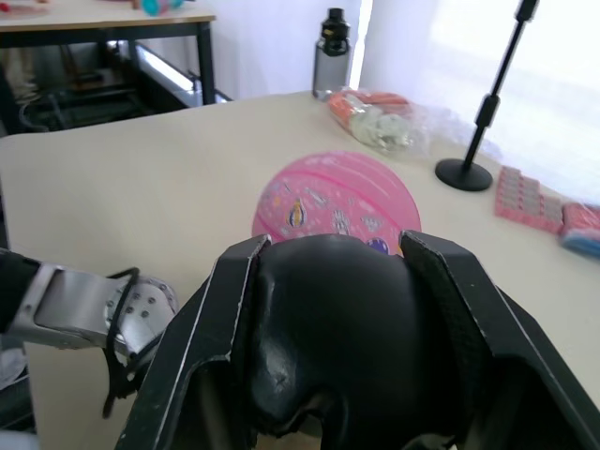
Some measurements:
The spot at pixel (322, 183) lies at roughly 32.4 centimetres from the camera.
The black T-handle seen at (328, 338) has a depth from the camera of 6.3 centimetres.
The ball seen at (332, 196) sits 31.7 centimetres from the camera.
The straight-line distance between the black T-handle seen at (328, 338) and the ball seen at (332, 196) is 25.8 centimetres.
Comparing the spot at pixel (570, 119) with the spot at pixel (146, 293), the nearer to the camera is the spot at pixel (146, 293).
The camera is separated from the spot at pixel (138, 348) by 26.9 centimetres.
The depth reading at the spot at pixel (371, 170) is 34.0 centimetres.
